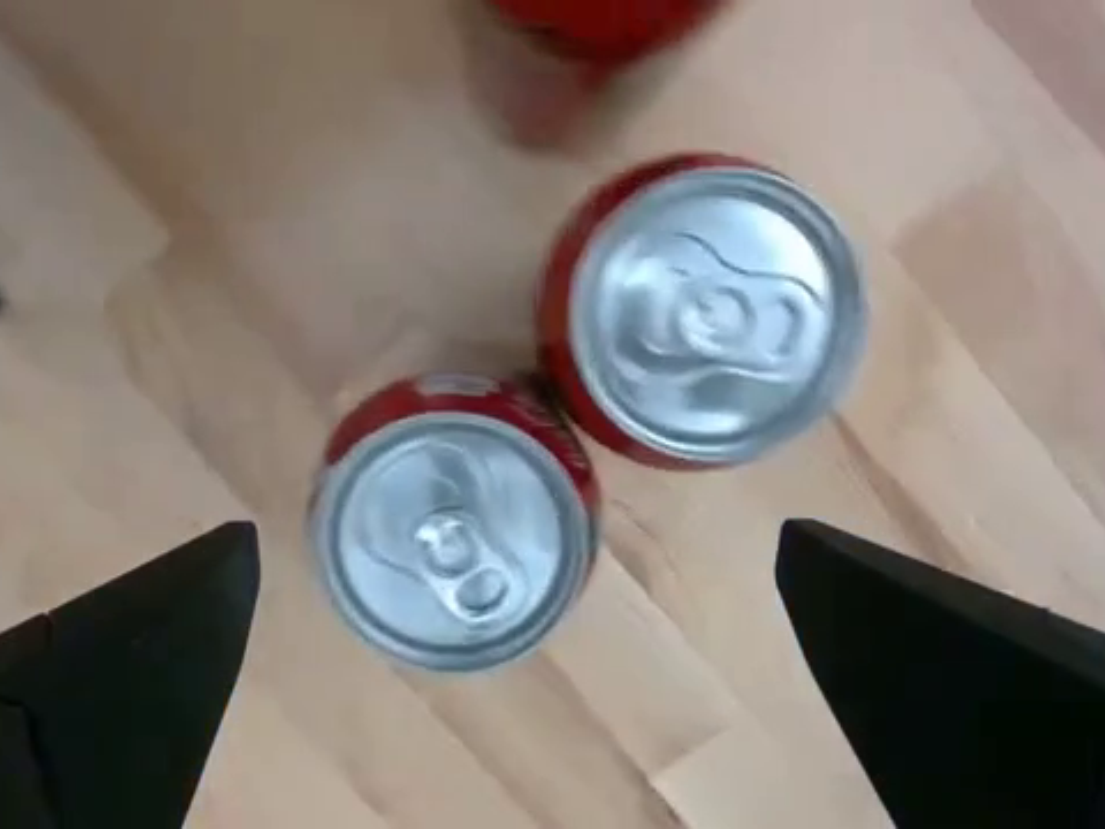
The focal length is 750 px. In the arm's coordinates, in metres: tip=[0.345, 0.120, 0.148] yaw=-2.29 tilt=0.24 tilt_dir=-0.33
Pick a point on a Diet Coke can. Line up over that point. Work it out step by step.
Diet Coke can: at (454, 507)
Going straight down, the gripper lands at: (526, 486)
Gap right in the image ≈ -0.014 m
Gap up in the image ≈ -0.005 m
Image right, in the arm's axes = (cos(yaw), sin(yaw)) = (cos(-2.29), sin(-2.29)) = (-0.659, -0.752)
Image up, in the arm's axes = (-sin(yaw), cos(yaw)) = (0.752, -0.659)
Move = gap right · image right + gap up · image up = -0.014 · (-0.659, -0.752) + (-0.005) · (0.752, -0.659) = (0.005, 0.014) m
Target = tip + move = (0.345, 0.120) + (0.005, 0.014) = (0.350, 0.134) m
Length of the move = √(0.005² + 0.014²) = 0.015 m
Lined up already (within 0.02 m)? 0.015 < 0.02, so yes
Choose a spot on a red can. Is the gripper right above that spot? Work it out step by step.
Red can: at (567, 77)
Going straight down, the gripper lands at: (526, 486)
Gap right in the image ≈ 0.012 m
Gap up in the image ≈ 0.112 m
Image right, in the arm's axes = (cos(yaw), sin(yaw)) = (cos(-2.29), sin(-2.29)) = (-0.659, -0.752)
Image up, in the arm's axes = (-sin(yaw), cos(yaw)) = (0.752, -0.659)
Move = gap right · image right + gap up · image up = 0.012 · (-0.659, -0.752) + 0.112 · (0.752, -0.659) = (0.076, -0.083) m
Target = tip + move = (0.345, 0.120) + (0.076, -0.083) = (0.421, 0.037) m
Length of the move = √(0.076² + (-0.083)²) = 0.113 m
Lined up (within 0.02 m)? 0.113 ≥ 0.02, so no
